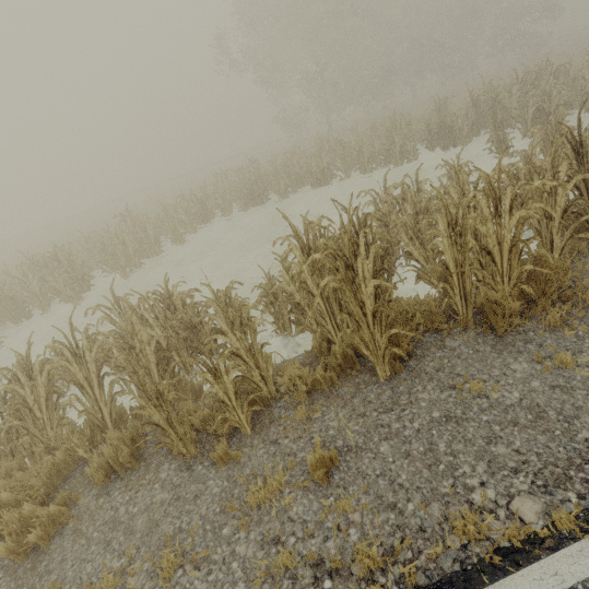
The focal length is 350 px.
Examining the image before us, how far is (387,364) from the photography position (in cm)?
408

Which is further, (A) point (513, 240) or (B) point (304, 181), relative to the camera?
(B) point (304, 181)

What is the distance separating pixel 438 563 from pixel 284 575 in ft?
3.74

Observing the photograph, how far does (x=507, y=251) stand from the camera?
3835 mm

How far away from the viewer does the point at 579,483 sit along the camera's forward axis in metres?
2.52

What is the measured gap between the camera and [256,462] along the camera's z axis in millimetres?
3675

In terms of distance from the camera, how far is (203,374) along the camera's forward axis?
356cm

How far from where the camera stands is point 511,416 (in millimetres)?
3173

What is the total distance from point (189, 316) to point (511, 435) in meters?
4.93

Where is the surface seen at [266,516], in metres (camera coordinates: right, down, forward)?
(-0.25, 1.98, 3.14)

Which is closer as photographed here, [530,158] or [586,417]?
[586,417]

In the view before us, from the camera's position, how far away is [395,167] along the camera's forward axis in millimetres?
14523

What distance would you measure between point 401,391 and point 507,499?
4.55 ft

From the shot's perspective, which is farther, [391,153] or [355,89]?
[355,89]

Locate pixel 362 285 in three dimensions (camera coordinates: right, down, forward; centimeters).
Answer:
(68, -9, 349)

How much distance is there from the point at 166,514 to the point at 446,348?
3526 mm

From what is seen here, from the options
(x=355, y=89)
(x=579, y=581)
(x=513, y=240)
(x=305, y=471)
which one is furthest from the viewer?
(x=355, y=89)

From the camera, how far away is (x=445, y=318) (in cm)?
468

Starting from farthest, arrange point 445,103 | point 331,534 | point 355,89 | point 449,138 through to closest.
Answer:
point 355,89 → point 445,103 → point 449,138 → point 331,534

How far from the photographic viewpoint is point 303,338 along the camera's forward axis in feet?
22.4

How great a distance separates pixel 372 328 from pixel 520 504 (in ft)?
6.16

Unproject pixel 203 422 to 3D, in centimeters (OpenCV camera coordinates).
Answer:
(-112, 158, 436)
